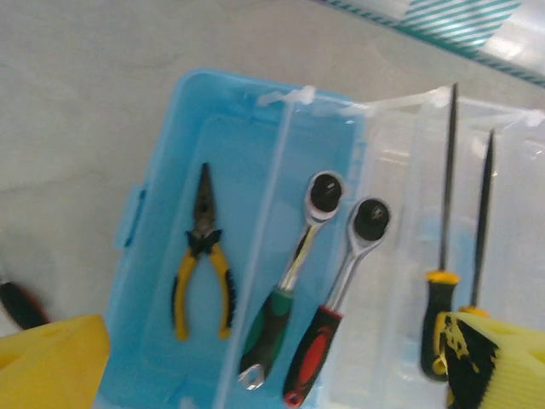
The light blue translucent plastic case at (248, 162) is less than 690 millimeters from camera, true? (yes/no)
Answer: yes
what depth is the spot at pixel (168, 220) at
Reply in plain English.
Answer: About 300 millimeters.
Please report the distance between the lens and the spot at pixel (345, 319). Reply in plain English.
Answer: I'd estimate 303 millimeters.
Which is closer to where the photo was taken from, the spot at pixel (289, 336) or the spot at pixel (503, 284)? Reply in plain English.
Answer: The nearer one is the spot at pixel (289, 336).
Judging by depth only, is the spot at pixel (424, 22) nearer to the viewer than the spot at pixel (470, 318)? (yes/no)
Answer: no
